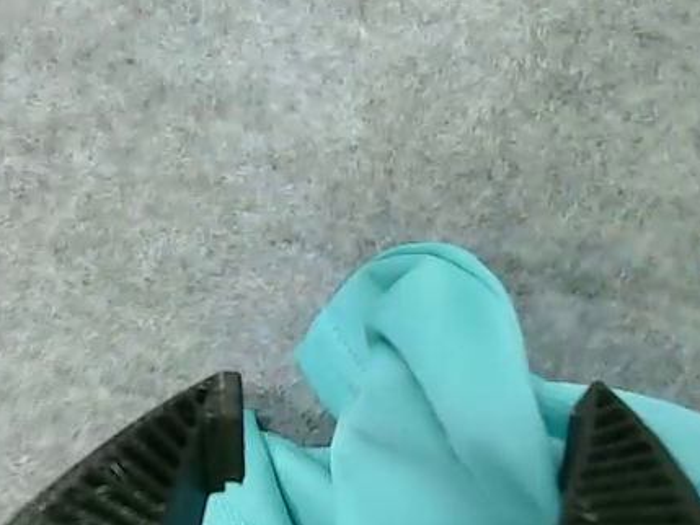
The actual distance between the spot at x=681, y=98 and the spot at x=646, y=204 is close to 3.2 cm.
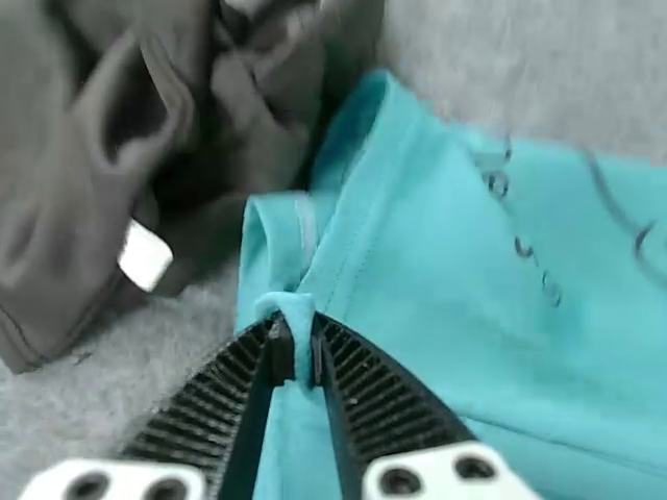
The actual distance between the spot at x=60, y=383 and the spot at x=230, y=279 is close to 6.9 cm.
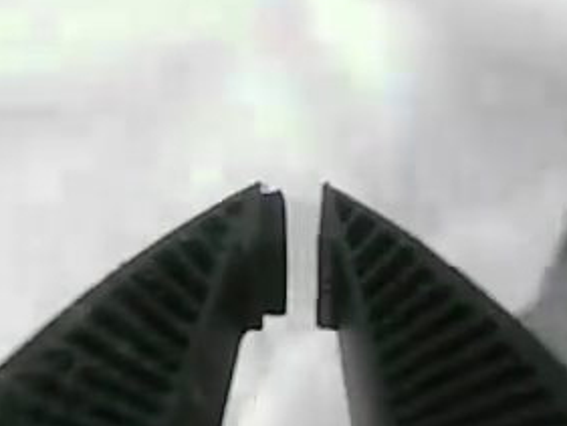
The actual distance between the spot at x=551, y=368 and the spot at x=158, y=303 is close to 4.4 cm.
